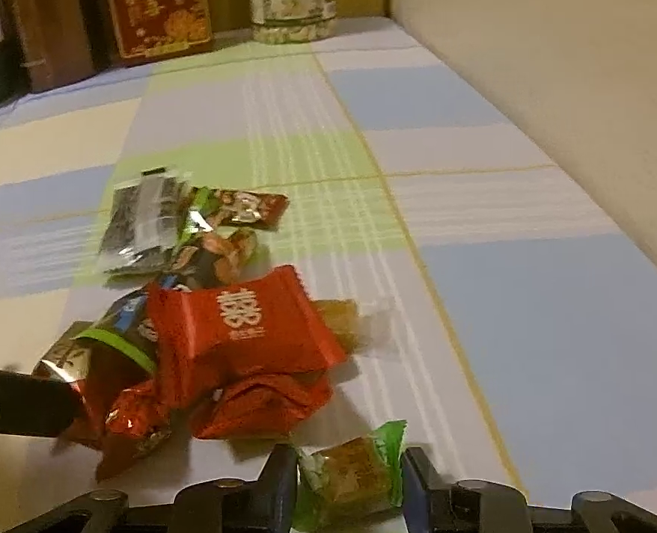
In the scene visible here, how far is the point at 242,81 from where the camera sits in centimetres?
50.2

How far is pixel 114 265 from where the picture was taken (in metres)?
0.256

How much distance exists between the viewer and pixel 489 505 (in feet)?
0.273

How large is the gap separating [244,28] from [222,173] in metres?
0.403

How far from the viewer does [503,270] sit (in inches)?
10.15

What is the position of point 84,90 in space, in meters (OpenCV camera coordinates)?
(-0.262, -0.195, 0.547)

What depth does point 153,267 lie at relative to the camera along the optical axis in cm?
26.0

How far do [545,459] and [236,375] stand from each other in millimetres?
111

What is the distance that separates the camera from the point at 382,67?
0.511 meters

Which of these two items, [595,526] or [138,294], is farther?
[138,294]

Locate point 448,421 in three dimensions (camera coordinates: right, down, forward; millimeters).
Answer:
(43, 54, 190)

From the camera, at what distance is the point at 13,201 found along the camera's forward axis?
357mm

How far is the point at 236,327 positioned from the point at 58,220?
20.3 centimetres

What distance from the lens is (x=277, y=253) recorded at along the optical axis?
0.278 meters

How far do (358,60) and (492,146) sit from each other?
0.734 ft

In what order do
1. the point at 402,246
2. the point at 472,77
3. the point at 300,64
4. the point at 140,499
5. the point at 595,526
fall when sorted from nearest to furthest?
the point at 595,526
the point at 140,499
the point at 402,246
the point at 472,77
the point at 300,64

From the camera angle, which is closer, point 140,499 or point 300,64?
point 140,499
